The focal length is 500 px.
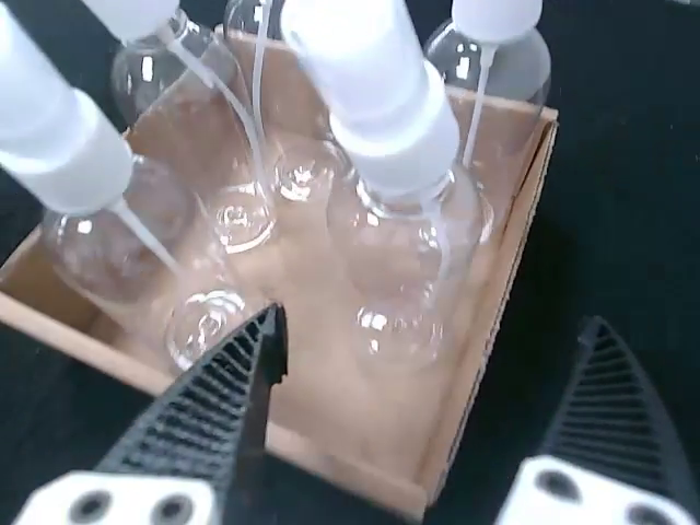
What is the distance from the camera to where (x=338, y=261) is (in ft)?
0.722

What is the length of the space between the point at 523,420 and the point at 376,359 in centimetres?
5.7

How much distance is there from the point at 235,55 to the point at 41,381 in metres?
0.154

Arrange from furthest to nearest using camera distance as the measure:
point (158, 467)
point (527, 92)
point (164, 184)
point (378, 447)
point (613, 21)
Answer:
1. point (613, 21)
2. point (378, 447)
3. point (527, 92)
4. point (164, 184)
5. point (158, 467)

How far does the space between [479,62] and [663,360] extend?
0.130m

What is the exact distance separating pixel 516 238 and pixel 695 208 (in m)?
0.103

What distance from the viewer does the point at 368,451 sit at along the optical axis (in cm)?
18.0

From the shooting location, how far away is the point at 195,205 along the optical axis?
14.0cm

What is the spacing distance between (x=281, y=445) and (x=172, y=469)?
0.060m

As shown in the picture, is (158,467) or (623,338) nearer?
(158,467)

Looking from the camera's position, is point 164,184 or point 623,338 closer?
point 164,184

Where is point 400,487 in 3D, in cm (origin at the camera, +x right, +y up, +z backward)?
(1.5, -6.0, -13.1)

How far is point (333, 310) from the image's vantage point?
0.686 ft

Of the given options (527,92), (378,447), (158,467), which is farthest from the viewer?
(378,447)

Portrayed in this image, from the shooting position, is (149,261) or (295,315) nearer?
(149,261)

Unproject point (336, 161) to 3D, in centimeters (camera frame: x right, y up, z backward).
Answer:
(-0.4, 4.7, -24.3)

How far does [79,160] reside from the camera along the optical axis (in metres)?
0.104

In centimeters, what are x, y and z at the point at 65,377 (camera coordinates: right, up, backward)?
(-11.6, -5.0, -20.7)

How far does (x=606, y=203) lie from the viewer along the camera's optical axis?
0.728 feet

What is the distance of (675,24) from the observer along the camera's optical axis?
27.5 centimetres

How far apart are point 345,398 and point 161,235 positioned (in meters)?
0.098

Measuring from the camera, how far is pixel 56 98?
9.5 centimetres

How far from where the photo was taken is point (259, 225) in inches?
9.13
